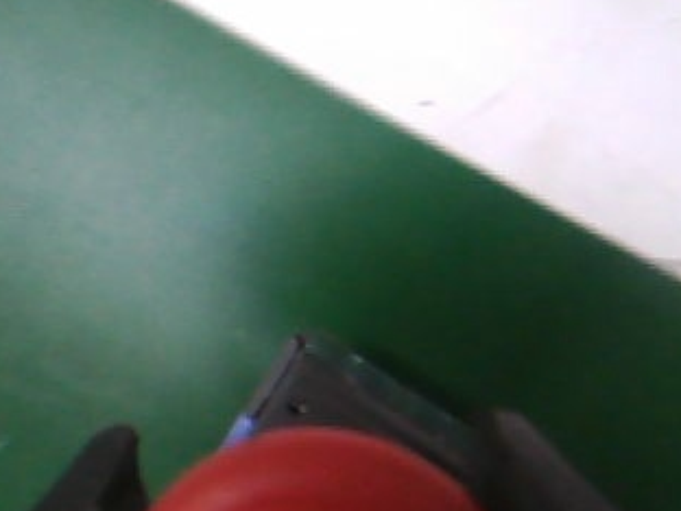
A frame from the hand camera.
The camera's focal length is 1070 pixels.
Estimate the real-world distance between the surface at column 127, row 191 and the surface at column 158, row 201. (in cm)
0.6 cm

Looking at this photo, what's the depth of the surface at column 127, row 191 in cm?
19.1 cm

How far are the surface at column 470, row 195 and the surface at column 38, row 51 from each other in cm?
8.2 cm

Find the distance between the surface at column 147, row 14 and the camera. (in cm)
19.0 cm

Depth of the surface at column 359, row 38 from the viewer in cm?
25.5 cm

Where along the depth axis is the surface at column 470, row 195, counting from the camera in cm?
18.9 cm

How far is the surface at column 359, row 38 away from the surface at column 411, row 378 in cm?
9.9 cm

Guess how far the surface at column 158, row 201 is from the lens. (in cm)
19.1 cm

